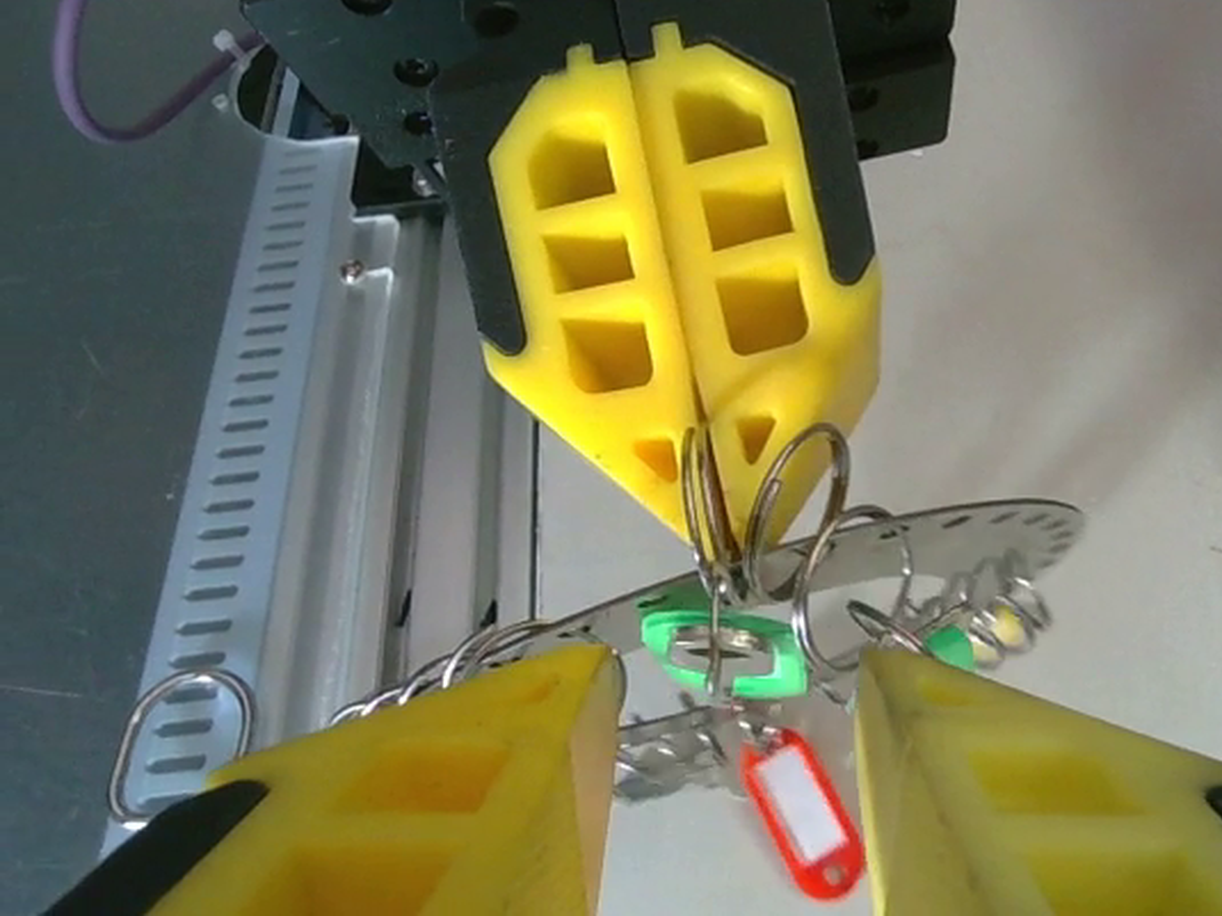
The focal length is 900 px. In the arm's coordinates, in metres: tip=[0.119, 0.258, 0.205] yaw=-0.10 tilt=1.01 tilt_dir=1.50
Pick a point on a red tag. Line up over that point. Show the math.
Red tag: pixel (814, 834)
Spot straight below the gripper: (762, 824)
Gap right in the image ≈ 0.014 m
Gap up in the image ≈ -0.003 m
Image right, in the arm's axes = (cos(yaw), sin(yaw)) = (cos(-0.10), sin(-0.10)) = (0.995, -0.100)
Image up, in the arm's axes = (-sin(yaw), cos(yaw)) = (0.100, 0.995)
Move = gap right × image right + gap up × image up = 0.014 × (0.995, -0.100) + (-0.003) × (0.100, 0.995) = (0.014, -0.004) m
Target = tip + move = (0.119, 0.258) + (0.014, -0.004) = (0.133, 0.254) m
Length of the move = √(0.014² + (-0.004)²) = 0.015 m
Lined up already (within 0.02 m)? 0.015 < 0.02, so yes
